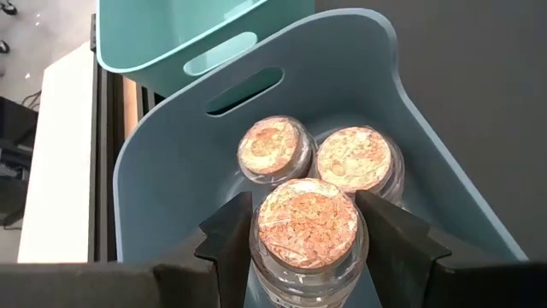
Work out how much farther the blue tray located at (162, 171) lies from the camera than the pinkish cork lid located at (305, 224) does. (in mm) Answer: 73
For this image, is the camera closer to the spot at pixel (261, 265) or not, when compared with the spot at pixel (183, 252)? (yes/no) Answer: No
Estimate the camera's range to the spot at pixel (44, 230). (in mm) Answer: 264
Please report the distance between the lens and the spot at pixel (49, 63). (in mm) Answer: 2143
